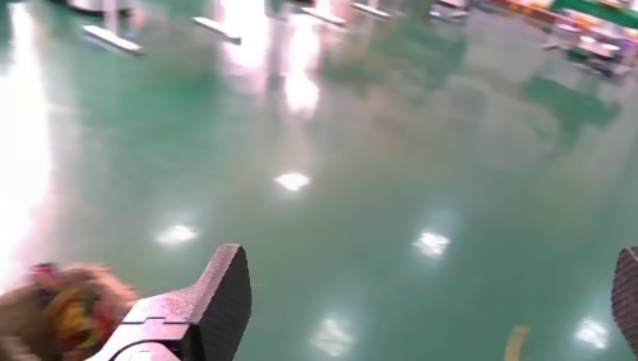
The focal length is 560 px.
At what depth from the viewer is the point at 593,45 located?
3.983m

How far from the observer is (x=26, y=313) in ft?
1.687

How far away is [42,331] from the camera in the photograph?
522 millimetres

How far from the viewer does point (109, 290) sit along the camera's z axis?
51.0 centimetres
